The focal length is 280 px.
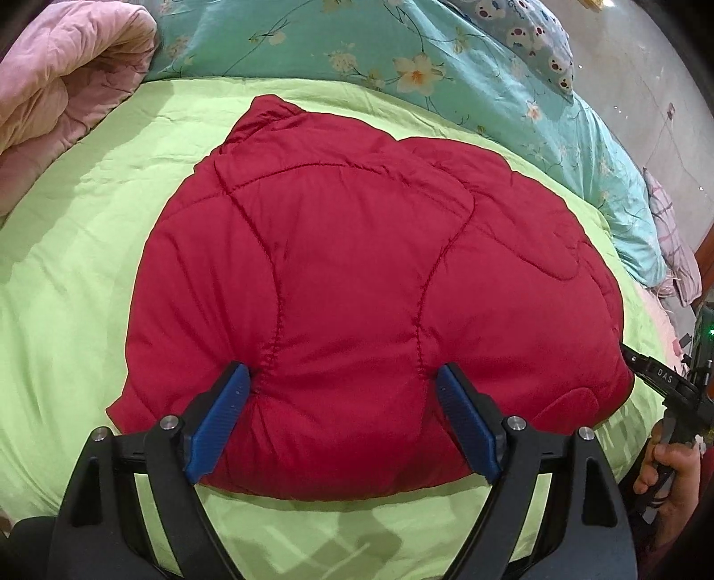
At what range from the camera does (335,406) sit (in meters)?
0.100

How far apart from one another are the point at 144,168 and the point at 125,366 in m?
0.245

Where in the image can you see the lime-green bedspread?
(80, 277)

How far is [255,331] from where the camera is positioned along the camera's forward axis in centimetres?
10.8

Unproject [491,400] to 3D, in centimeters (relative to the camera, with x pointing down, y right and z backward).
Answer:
(3.7, 5.0, -7.9)

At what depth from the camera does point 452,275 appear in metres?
0.123

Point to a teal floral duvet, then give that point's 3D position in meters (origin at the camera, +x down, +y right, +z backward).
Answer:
[401,58], at (-0.451, 0.108, -0.379)

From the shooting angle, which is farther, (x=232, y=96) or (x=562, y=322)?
(x=232, y=96)

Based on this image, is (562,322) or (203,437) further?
(562,322)

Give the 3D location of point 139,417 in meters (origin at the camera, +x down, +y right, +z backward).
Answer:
(0.057, -0.093, -0.088)

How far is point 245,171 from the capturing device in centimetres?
15.0

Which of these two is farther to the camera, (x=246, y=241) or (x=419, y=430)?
(x=246, y=241)

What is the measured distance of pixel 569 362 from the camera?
4.19 inches

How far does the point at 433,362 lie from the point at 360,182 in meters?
0.106

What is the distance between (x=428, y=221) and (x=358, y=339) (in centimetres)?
7.5

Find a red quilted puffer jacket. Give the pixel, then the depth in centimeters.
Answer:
(357,277), 11.8 centimeters

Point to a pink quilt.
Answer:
[58,89]

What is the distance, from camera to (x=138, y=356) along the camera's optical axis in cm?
9.9

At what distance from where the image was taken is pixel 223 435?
77 mm

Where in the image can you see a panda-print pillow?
[527, 31]

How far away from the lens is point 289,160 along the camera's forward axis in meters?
0.159

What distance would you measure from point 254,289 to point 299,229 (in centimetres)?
3.6
